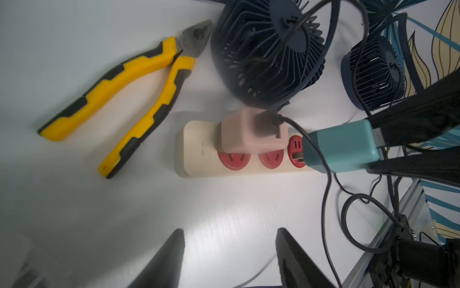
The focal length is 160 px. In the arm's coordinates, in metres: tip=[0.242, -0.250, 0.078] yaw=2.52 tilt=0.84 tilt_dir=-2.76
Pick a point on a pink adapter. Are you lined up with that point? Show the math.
Pink adapter: at (248, 133)
Where the gripper would land if it went straight down: (193, 214)
Gap right in the picture ≈ 0.008 m
Gap up in the picture ≈ 0.056 m
Picture right, in the arm's axes = (cos(yaw), sin(yaw)) = (cos(2.52), sin(2.52)) = (-0.813, 0.582)
Picture up, in the arm's axes = (-sin(yaw), cos(yaw)) = (-0.582, -0.813)
Move = gap right × picture right + gap up × picture up = 0.008 × (-0.813, 0.582) + 0.056 × (-0.582, -0.813) = (-0.039, -0.041) m
New position = tip + move = (0.242, -0.250) + (-0.039, -0.041) = (0.203, -0.291) m
Distance to move = √((-0.039)² + (-0.041)²) = 0.057 m
Lined up (within 0.02 m)? 0.057 ≥ 0.02, so no
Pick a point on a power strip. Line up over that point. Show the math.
Power strip: at (198, 162)
Where the gripper would land if it went straight down: (193, 214)
Gap right in the picture ≈ -0.006 m (as if seen from straight overhead; perspective puts the point's pixel right of the landing spot)
Gap up in the picture ≈ 0.043 m
Picture right, in the arm's axes = (cos(yaw), sin(yaw)) = (cos(2.52), sin(2.52)) = (-0.813, 0.582)
Picture up, in the arm's axes = (-sin(yaw), cos(yaw)) = (-0.582, -0.813)
Move = gap right × picture right + gap up × picture up = -0.006 × (-0.813, 0.582) + 0.043 × (-0.582, -0.813) = (-0.020, -0.038) m
New position = tip + move = (0.242, -0.250) + (-0.020, -0.038) = (0.222, -0.288) m
Distance to move = √((-0.020)² + (-0.038)²) = 0.043 m
Lined up before moving (within 0.02 m)? 0.043 ≥ 0.02, so no
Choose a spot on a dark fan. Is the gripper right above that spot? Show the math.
Dark fan: at (254, 23)
Where the gripper would land if it went straight down: (193, 214)
Gap right in the picture ≈ 0.028 m
Gap up in the picture ≈ 0.157 m
Picture right, in the arm's axes = (cos(yaw), sin(yaw)) = (cos(2.52), sin(2.52)) = (-0.813, 0.582)
Picture up, in the arm's axes = (-sin(yaw), cos(yaw)) = (-0.582, -0.813)
Move = gap right × picture right + gap up × picture up = 0.028 × (-0.813, 0.582) + 0.157 × (-0.582, -0.813) = (-0.114, -0.111) m
New position = tip + move = (0.242, -0.250) + (-0.114, -0.111) = (0.128, -0.361) m
Distance to move = √((-0.114)² + (-0.111)²) = 0.159 m
Lined up (within 0.02 m)? 0.159 ≥ 0.02, so no
